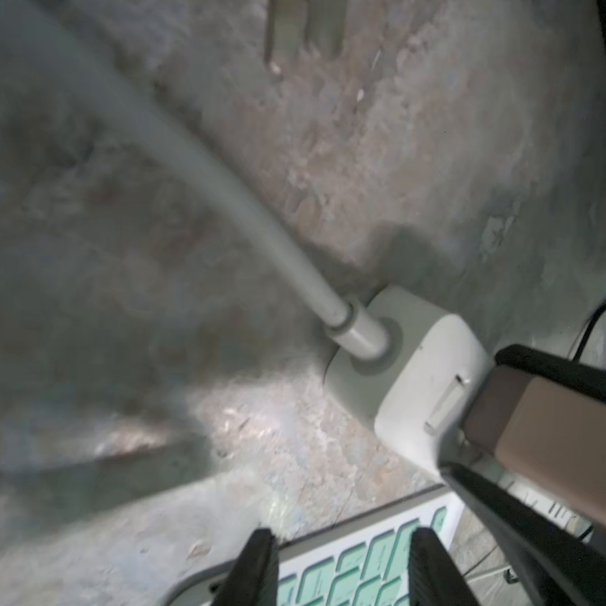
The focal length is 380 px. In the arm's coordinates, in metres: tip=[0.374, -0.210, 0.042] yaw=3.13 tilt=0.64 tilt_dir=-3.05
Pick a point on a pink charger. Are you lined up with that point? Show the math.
Pink charger: at (563, 447)
Where the gripper would land if it went straight down: (279, 467)
Error right in the picture ~ 0.057 m
Error up in the picture ~ 0.016 m
Picture right, in the arm's axes = (cos(yaw), sin(yaw)) = (cos(3.13), sin(3.13)) = (-1.000, 0.012)
Picture up, in the arm's axes = (-sin(yaw), cos(yaw)) = (-0.012, -1.000)
Move = error right * picture right + error up * picture up = 0.057 * (-1.000, 0.012) + 0.016 * (-0.012, -1.000) = (-0.057, -0.015) m
New position = tip + move = (0.374, -0.210) + (-0.057, -0.015) = (0.317, -0.225) m
Distance to move = sqrt((-0.057)**2 + (-0.015)**2) = 0.059 m
Lined up (within 0.02 m)? 0.059 >= 0.02, so no
